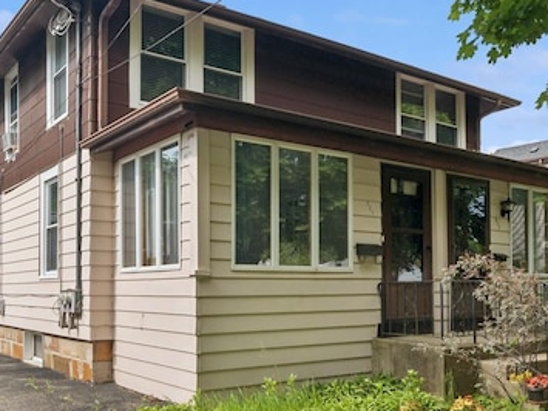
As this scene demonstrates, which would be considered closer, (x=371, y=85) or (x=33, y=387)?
(x=33, y=387)

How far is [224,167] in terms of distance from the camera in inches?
302

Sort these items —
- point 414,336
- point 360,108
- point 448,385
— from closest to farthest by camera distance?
point 448,385, point 414,336, point 360,108

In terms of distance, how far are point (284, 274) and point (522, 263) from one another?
4977 mm

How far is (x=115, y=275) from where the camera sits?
30.5ft

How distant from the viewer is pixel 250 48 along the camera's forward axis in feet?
34.8

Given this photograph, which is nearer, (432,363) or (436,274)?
(432,363)

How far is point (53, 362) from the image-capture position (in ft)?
34.8

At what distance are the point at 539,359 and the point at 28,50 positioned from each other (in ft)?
31.5

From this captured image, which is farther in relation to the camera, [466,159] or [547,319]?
[466,159]

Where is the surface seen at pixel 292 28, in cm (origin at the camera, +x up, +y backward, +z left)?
(283, -1081, -30)

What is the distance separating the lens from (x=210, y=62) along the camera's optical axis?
10.2 m

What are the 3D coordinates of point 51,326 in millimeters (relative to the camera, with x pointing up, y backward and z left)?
(-1831, -10600, 3368)

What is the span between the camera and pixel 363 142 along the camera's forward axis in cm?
887

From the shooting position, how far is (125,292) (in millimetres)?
8965

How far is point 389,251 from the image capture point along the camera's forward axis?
952 centimetres

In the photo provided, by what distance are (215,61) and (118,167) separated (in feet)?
7.52

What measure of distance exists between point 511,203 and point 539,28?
6.77 meters

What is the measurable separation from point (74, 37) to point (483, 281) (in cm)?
662

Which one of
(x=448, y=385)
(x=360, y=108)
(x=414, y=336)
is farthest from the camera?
(x=360, y=108)

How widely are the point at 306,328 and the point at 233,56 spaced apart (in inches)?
178

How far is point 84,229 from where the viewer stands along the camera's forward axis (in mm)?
9337

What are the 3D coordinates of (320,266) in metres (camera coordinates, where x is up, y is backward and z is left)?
(-0.75, -8.46, -0.57)
